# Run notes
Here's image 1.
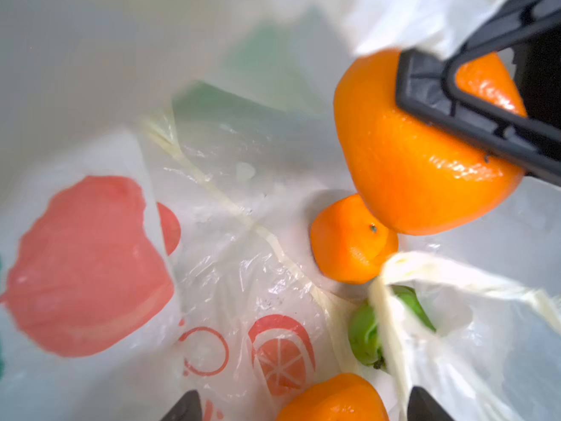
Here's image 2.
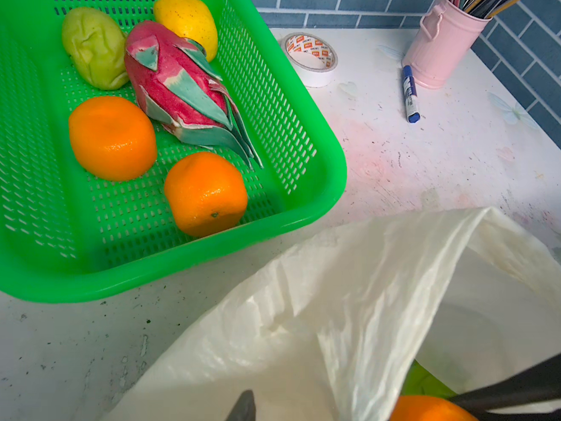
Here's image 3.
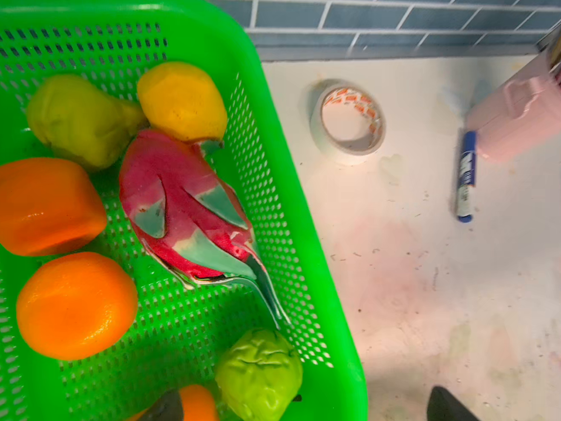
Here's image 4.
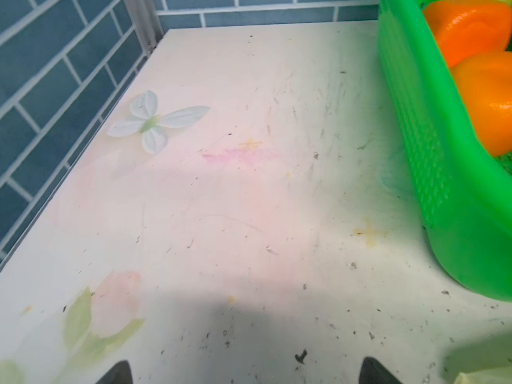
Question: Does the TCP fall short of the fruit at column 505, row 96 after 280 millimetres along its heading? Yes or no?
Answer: no

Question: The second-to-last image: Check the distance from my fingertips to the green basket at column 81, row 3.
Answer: Around 294 millimetres to the green basket at column 81, row 3.

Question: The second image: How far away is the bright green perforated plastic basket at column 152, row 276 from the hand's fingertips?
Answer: My estimate: 127 millimetres.

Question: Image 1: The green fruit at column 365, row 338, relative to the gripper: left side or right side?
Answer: Looks like right.

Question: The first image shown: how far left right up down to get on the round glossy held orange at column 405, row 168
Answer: It needs 30 millimetres to the right and 67 millimetres up.

